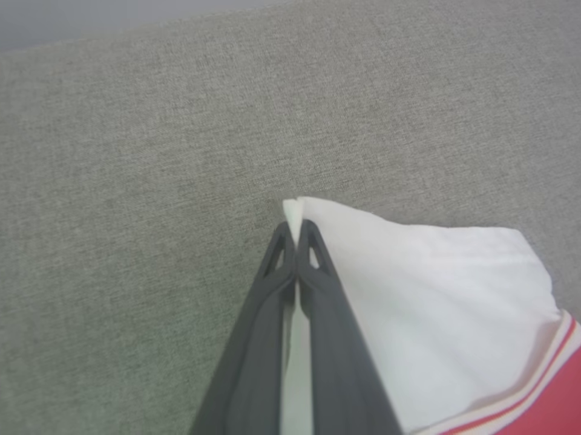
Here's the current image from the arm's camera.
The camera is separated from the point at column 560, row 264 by 16.2 cm.
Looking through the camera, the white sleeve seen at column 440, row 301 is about 15.0 cm away.
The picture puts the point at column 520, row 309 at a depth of 15.3 cm.
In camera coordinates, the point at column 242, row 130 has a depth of 16.4 cm.
